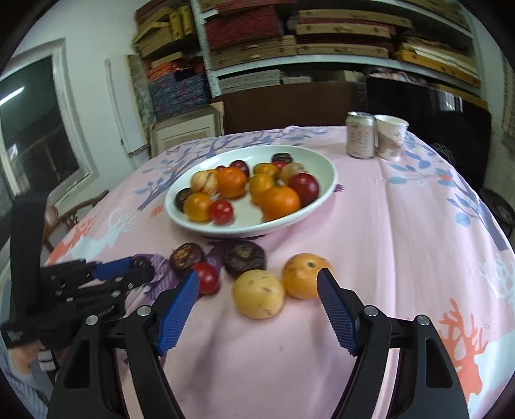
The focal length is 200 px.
To bring the camera into contact with one of the small red fruit at column 220, row 211 or the pale yellow fruit at column 258, row 291, which needs less travel?
the pale yellow fruit
Which of the pale yellow fruit at column 258, row 291 or the orange fruit at column 279, row 201 leaves more empty space between itself and the bottom of the image?
the orange fruit
If someone denied that the orange fruit at column 279, row 201 is farther from the camera than the pale yellow fruit at column 258, row 291, would they be wrong or right?
wrong
